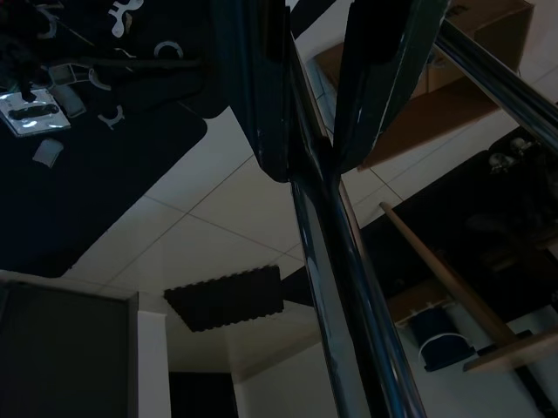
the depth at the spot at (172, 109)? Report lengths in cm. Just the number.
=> 78.6
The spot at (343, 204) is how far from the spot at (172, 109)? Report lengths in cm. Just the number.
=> 77.9
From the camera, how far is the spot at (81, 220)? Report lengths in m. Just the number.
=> 0.961
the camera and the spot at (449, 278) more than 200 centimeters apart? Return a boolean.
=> False
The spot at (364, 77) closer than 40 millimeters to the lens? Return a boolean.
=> False
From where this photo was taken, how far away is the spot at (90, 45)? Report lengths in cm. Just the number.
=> 63.7
